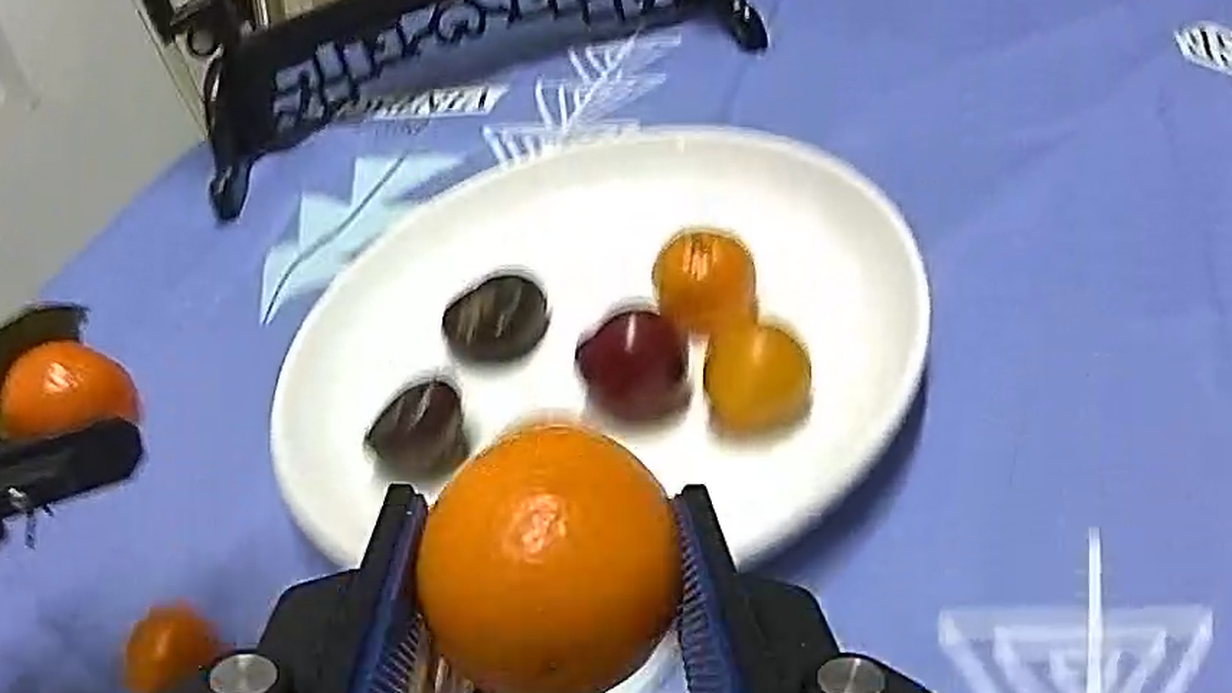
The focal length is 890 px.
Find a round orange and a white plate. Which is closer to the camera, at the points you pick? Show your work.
Round orange: at (548, 556), depth ≈ 9.8 cm
White plate: at (581, 219), depth ≈ 42.3 cm
Comparison: 9.8 < 42.3
Closer to the camera: round orange
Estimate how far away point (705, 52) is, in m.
0.58
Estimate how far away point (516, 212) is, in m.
0.43
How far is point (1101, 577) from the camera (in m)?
0.22
